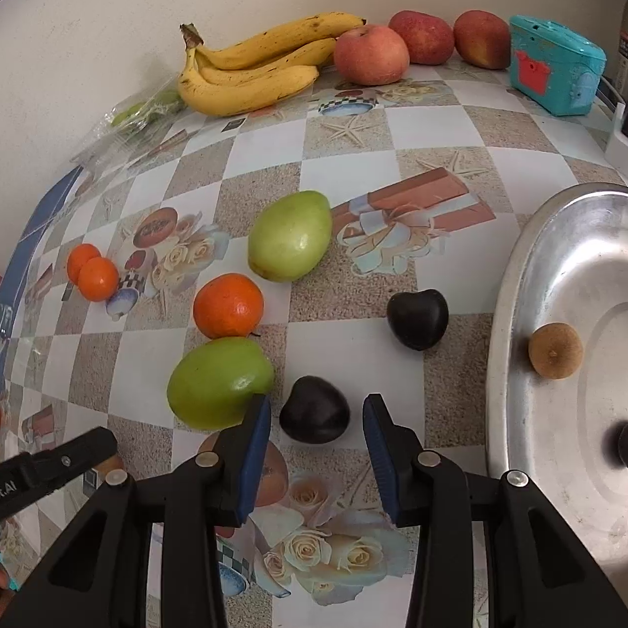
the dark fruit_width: 3 centimeters
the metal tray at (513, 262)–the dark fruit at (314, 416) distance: 10 centimeters
